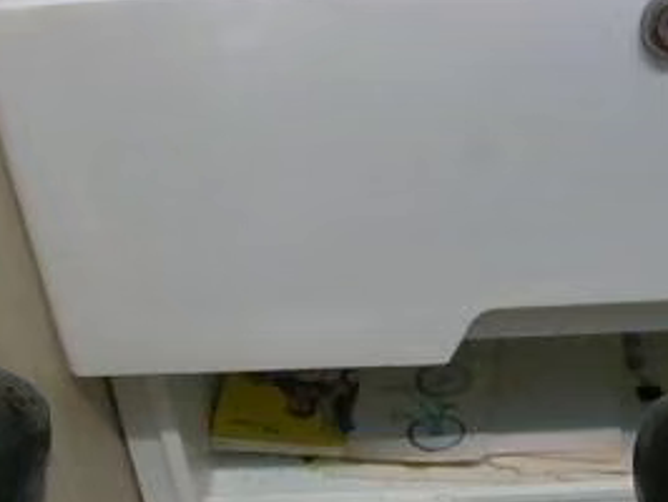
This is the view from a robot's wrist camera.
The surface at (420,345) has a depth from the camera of 374 mm.
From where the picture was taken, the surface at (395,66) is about 315 mm away.
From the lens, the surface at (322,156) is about 332 mm away.
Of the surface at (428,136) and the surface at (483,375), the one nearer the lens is the surface at (428,136).
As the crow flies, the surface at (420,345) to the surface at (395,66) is 108 mm.
